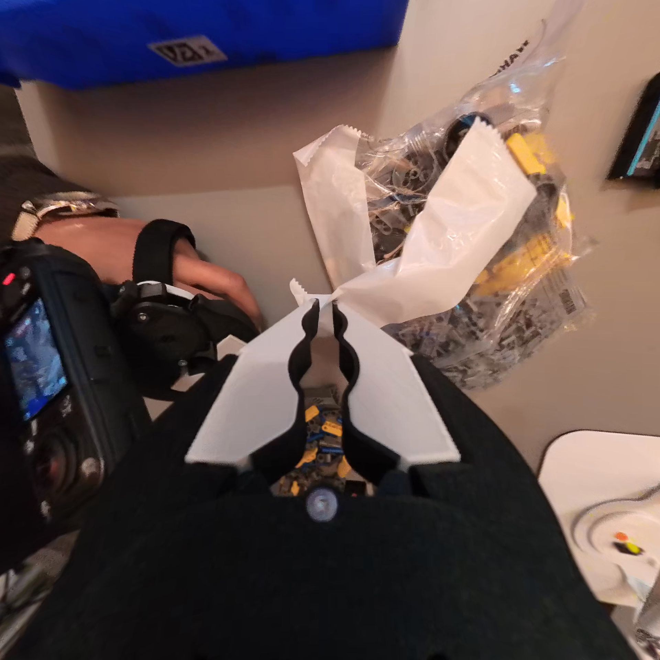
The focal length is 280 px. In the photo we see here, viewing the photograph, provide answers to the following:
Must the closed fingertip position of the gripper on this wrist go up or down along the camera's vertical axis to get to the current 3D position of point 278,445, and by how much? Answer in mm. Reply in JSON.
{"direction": "down", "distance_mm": 43}

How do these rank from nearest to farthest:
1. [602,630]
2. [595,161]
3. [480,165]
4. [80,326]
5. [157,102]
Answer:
[602,630], [80,326], [480,165], [595,161], [157,102]

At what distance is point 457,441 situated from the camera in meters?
0.068

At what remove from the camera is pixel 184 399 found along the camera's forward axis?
0.079 meters

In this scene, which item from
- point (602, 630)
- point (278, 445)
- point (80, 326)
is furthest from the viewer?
point (80, 326)

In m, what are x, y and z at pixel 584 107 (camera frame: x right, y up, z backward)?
(0.166, 0.145, -0.180)

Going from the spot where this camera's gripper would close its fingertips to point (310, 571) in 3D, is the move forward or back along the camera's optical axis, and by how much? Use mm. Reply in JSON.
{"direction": "back", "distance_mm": 109}

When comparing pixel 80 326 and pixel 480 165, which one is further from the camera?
pixel 480 165

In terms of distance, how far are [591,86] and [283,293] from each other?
0.257m

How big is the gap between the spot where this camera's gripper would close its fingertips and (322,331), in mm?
27

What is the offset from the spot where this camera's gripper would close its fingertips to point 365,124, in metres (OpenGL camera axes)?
(0.026, 0.137, -0.052)

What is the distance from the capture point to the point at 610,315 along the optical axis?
219 mm

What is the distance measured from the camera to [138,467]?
62 mm

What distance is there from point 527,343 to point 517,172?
147mm

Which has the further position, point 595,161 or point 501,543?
point 595,161

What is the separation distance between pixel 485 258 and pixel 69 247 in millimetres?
261

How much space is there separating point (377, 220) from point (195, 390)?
0.545 feet

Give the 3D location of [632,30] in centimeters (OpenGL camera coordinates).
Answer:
(18.0, 17.8, -16.5)

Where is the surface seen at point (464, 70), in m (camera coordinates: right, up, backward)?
(0.090, 0.172, -0.184)

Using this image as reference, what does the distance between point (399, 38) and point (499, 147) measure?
0.113 m

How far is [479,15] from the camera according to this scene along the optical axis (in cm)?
17.4

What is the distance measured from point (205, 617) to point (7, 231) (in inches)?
11.58

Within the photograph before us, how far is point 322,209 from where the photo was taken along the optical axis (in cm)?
20.9

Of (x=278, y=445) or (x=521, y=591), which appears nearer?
(x=521, y=591)

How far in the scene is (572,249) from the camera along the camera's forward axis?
0.678 ft

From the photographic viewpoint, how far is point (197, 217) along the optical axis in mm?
251

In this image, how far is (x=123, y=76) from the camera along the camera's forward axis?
20.9cm
